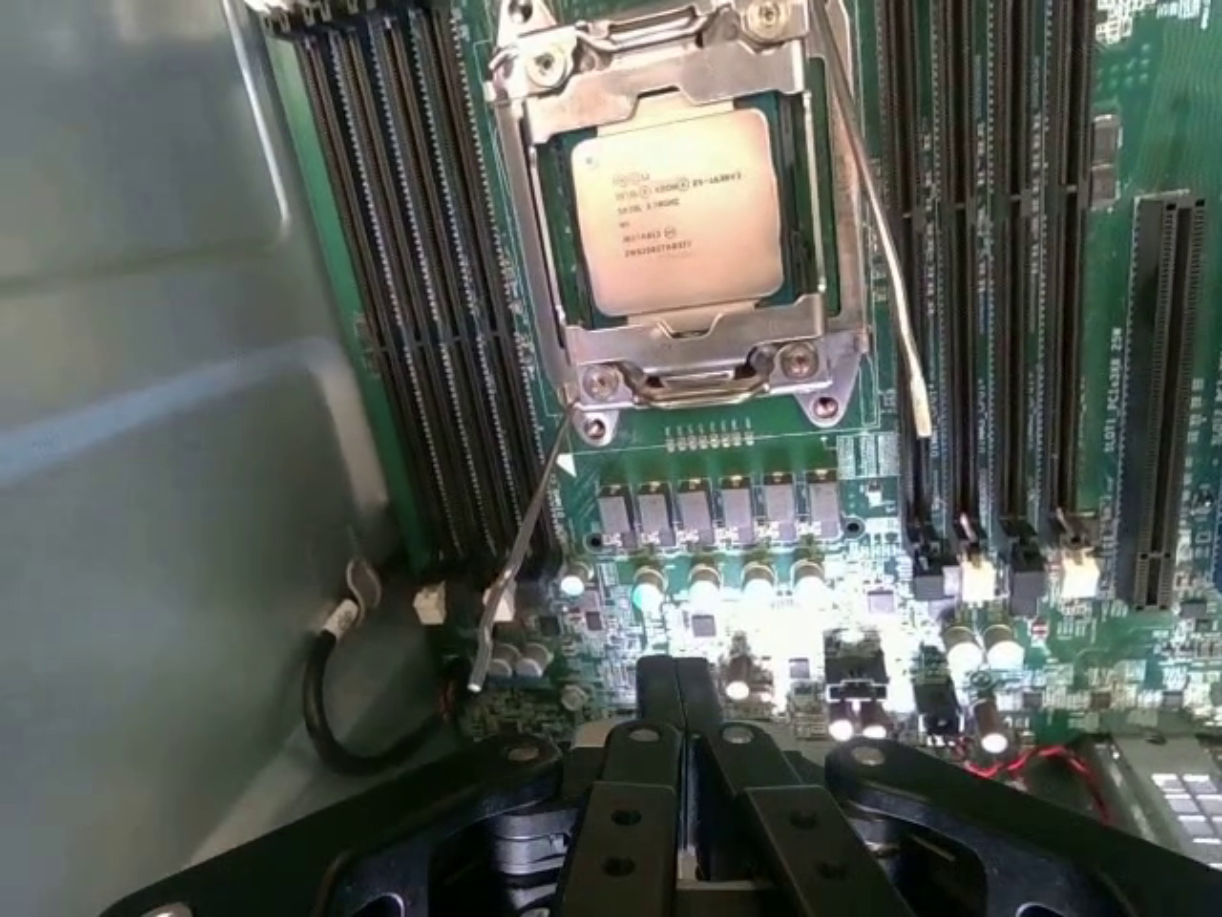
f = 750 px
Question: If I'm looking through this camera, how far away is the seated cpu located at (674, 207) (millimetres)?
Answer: The camera is 159 mm from the seated cpu located at (674, 207).

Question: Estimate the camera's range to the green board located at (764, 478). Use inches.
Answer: It's about 7.2 in away.

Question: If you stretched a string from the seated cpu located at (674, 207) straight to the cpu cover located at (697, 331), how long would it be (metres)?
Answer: Approximately 0.027 m.

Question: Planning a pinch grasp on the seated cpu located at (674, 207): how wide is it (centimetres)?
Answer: Something like 4.3 cm.

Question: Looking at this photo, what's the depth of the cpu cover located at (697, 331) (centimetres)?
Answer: I'd estimate 16.9 cm.

